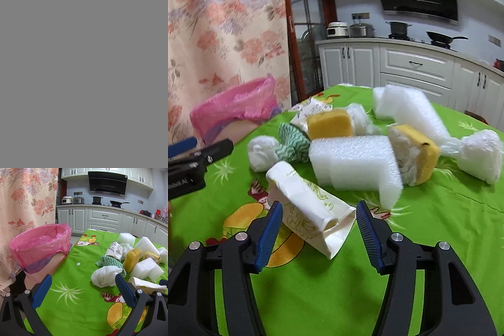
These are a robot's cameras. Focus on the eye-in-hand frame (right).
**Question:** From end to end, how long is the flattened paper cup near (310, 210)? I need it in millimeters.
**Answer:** 81

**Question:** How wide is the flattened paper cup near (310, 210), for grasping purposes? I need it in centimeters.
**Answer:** 4.5

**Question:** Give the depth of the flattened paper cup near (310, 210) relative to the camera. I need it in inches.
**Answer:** 4.5

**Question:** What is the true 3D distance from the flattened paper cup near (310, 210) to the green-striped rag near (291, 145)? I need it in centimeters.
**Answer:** 11.2

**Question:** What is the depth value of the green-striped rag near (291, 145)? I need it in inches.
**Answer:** 8.1

